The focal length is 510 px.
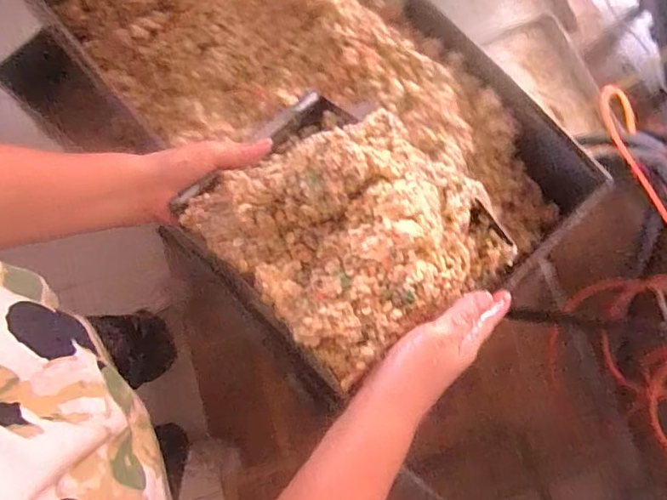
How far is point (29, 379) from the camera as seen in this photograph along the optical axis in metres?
0.294

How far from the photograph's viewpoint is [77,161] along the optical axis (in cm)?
44.6

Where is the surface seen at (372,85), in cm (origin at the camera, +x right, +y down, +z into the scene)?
(5.4, -23.1, 71.2)

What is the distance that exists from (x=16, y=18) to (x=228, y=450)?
38.88 inches

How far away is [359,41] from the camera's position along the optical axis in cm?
71.3

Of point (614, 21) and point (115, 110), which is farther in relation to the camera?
point (614, 21)

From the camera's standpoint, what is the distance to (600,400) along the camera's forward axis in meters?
0.891

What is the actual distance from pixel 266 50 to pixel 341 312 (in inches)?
18.92

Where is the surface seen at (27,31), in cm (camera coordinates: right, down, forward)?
(-51.9, -37.0, 86.1)

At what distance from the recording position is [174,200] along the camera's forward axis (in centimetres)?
47.4

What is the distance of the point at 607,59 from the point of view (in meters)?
1.839

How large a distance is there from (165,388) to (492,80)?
0.992m

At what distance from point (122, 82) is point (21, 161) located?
0.363m

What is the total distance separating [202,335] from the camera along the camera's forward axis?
124.4 cm

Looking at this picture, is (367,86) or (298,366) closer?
(367,86)

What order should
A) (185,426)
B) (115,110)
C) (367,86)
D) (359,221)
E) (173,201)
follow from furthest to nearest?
(185,426), (115,110), (367,86), (173,201), (359,221)

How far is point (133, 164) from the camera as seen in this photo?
0.461 meters

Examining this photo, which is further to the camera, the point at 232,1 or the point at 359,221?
the point at 232,1

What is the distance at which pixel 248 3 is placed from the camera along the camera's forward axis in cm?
74.1

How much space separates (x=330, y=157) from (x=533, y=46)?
65.04 inches

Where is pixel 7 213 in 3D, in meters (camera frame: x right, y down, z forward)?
(-0.270, -0.031, 0.420)

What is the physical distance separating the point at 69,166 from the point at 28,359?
0.672 ft

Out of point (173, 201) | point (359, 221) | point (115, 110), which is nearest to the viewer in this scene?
point (359, 221)
